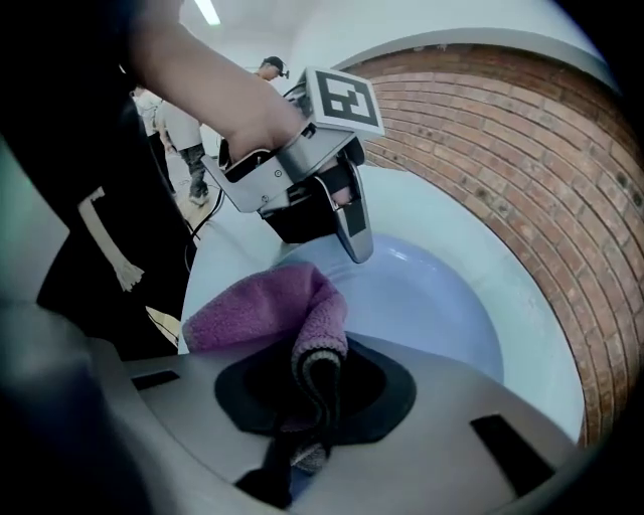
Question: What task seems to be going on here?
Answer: Someone seems to be using hand-held grippers to handle a cloth, perhaps to wipe a dish.

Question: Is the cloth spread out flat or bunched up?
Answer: The cloth is bunched and draped, not spread out flat.

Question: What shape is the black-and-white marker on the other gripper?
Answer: Square

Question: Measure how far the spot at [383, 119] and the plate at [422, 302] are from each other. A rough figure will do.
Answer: Approx. 1096mm.

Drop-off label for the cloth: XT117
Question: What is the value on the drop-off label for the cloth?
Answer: The drop-off label for the cloth is XT117.

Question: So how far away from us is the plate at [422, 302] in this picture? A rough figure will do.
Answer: Approx. 151mm.

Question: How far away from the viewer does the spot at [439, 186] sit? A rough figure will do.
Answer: Approx. 538mm.

